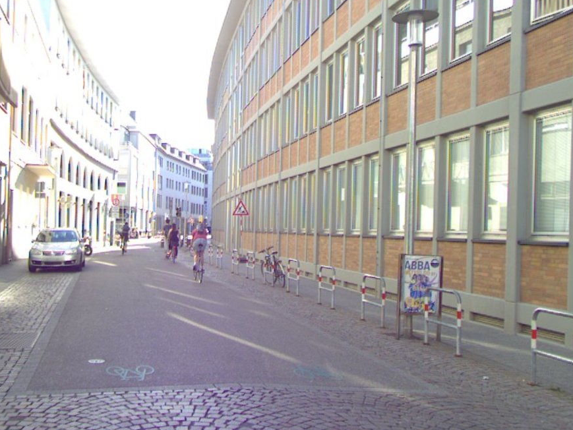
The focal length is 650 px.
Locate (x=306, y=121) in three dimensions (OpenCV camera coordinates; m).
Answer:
(0.63, -3.16, 23.41)

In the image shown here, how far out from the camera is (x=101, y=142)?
66.2m

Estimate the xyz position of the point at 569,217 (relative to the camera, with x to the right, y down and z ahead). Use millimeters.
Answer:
(4054, 48, 10494)

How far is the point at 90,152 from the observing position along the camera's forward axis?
5910 centimetres

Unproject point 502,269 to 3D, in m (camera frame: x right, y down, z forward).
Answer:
(3.51, 0.88, 11.73)

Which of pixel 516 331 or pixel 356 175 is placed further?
pixel 356 175

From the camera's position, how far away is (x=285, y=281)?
18.8 metres

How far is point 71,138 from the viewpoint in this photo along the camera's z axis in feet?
157

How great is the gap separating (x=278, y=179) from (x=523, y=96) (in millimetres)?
16532

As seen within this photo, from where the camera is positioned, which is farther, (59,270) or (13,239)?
(13,239)

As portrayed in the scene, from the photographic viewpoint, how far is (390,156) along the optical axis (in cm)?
1604

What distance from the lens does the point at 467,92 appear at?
42.3 feet

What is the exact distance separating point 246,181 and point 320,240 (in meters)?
14.2

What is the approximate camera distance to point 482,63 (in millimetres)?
12594

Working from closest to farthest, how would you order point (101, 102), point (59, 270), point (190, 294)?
point (190, 294), point (59, 270), point (101, 102)

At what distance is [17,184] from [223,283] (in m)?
12.8

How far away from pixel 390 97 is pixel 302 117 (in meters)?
7.66

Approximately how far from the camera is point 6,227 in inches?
901

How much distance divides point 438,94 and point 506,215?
10.5ft

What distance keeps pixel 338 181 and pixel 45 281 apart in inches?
348

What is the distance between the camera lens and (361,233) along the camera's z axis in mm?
17413

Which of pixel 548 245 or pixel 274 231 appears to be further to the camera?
pixel 274 231

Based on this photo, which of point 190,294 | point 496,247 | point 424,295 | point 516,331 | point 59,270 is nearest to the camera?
point 424,295
